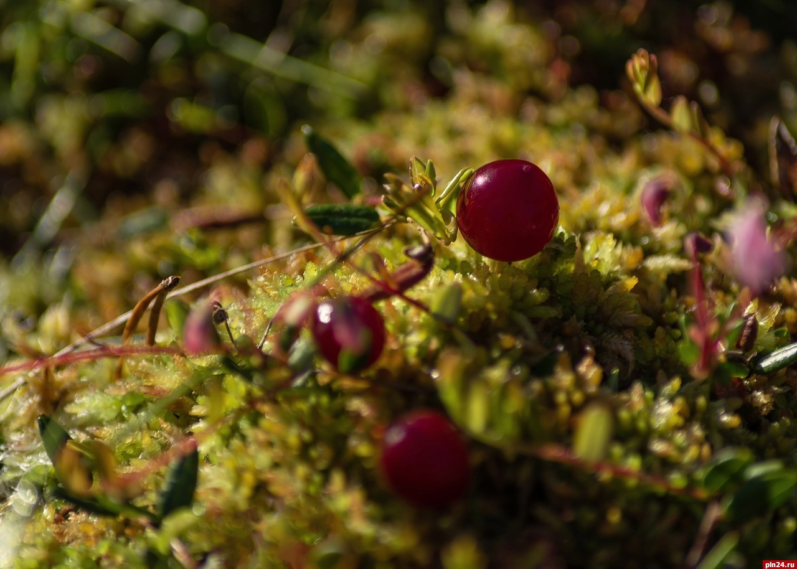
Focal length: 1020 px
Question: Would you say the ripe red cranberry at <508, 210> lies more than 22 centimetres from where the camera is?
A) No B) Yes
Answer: A) No

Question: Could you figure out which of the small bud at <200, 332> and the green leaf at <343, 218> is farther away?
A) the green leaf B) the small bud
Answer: A) the green leaf

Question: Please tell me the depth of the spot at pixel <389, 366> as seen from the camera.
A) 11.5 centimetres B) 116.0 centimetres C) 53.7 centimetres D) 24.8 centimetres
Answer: A) 11.5 centimetres

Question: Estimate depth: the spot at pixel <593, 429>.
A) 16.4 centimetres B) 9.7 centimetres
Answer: B) 9.7 centimetres

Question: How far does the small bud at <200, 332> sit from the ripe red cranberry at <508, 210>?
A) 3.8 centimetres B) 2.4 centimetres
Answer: A) 3.8 centimetres

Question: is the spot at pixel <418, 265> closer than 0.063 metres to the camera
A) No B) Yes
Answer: A) No

